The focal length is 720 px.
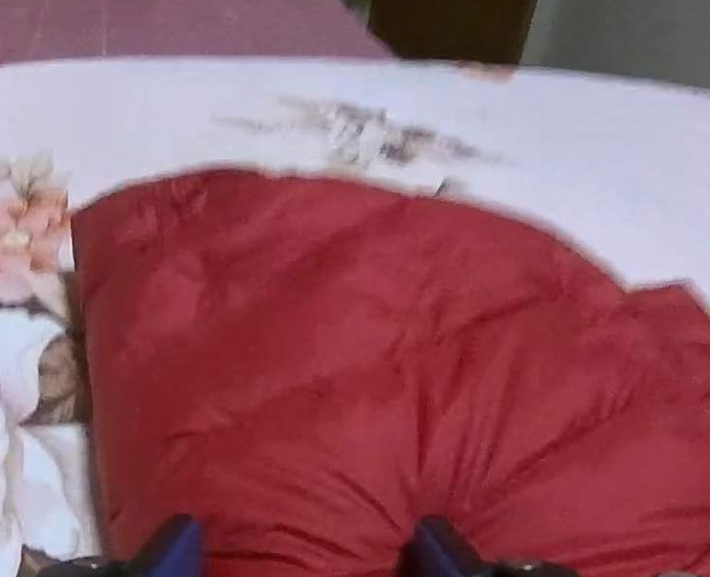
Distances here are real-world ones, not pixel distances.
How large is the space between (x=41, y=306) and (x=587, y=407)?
0.218 metres

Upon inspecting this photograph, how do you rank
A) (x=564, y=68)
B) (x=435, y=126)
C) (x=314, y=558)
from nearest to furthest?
1. (x=314, y=558)
2. (x=435, y=126)
3. (x=564, y=68)

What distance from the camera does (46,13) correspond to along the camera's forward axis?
56.86 inches

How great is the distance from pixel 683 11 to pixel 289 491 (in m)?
2.916

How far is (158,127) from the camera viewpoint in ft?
1.342

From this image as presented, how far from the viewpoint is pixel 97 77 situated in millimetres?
462

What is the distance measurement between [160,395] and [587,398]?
0.108 metres

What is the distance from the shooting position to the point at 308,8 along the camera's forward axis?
5.532ft

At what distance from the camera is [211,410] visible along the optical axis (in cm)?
16.2

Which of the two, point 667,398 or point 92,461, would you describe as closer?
point 667,398

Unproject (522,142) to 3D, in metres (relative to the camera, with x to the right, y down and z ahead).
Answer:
(0.119, -0.105, 0.487)

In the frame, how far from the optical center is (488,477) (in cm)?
15.6

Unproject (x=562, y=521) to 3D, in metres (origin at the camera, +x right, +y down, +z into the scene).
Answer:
(0.048, 0.052, 0.151)

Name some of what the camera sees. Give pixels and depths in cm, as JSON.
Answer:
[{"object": "pink cover", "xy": [97, 25], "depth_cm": 139.5}, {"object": "red padded jacket", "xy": [422, 388], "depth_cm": 16.9}, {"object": "floral bedsheet", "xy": [709, 178], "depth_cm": 51.9}]

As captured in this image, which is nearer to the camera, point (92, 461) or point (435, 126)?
point (92, 461)

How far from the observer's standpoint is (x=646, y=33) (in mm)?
2679

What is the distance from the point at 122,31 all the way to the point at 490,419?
142.9 cm

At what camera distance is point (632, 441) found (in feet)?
0.549
